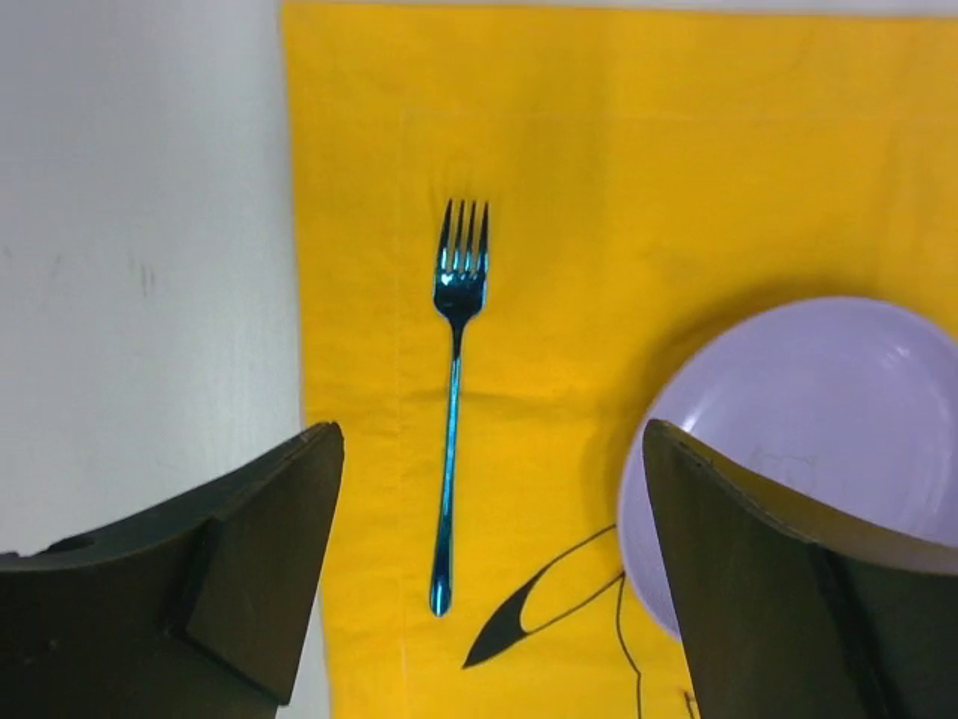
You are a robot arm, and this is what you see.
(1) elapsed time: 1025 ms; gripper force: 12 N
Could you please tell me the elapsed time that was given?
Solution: The elapsed time given is 1025 ms.
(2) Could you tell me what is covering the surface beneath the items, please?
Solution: A yellow cloth with some dark line artwork is spread over a pale surface.
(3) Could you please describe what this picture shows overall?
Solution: A shiny blue-green fork lies on a yellow cloth, with a light purple plate to its right. The cloth rests on a pale surface and has some dark line artwork near the bottom. Two dark gripper fingers reach in from the lower corners.
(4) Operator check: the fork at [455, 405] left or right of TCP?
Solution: left
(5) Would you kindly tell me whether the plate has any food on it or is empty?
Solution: The part of the plate that can be seen is empty.
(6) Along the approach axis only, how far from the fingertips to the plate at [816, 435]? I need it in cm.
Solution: 8.2 cm
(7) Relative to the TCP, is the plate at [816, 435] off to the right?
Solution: yep
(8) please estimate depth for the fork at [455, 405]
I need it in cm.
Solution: 27.6 cm
